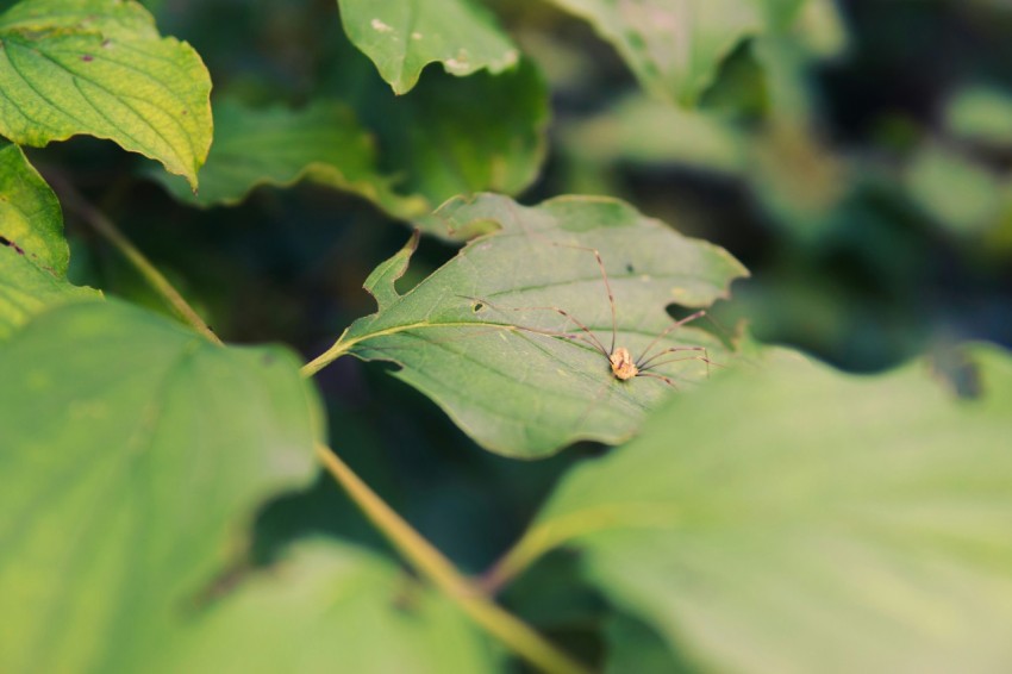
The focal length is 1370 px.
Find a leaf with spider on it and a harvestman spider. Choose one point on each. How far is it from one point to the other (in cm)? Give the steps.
Leaf with spider on it: pixel (548, 320), depth ≈ 22.0 cm
Harvestman spider: pixel (614, 354), depth ≈ 21.9 cm
Offset across the image ≈ 1.2 cm
Depth offset = 22.0 − 21.9 = 0.1 cm
Distance = √(offset across the image² + depth offset²) = √(1.2² + 0.1²) = 1.2 cm
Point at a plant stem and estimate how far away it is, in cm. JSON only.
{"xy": [131, 256], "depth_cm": 23.8}
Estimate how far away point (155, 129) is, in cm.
21.1
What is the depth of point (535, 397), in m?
0.20
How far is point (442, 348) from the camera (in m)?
0.20
